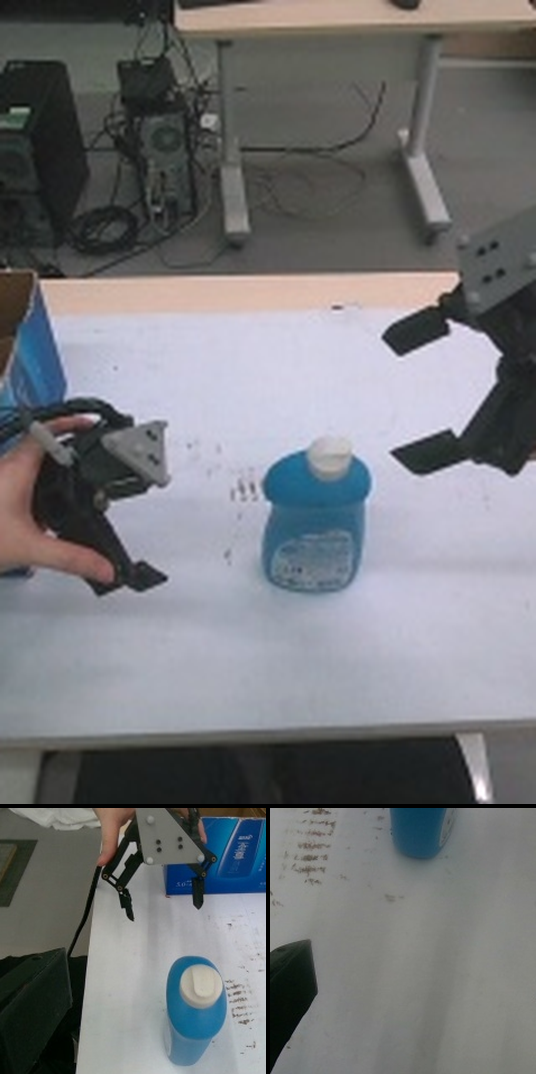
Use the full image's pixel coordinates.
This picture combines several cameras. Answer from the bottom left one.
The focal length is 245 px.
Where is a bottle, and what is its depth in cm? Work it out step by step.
Location: (195, 1016)
Edge pixels: (167, 1011), (226, 1011)
Apparent size = 226 - 167 = 59 px
Real size ~ 4.8 cm
Depth = focal length * real size / apparent size = 245 * 4.8 / 59 = 19.9 cm
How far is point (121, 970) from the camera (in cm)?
40.2
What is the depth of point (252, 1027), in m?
0.356
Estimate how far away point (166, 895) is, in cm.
49.6
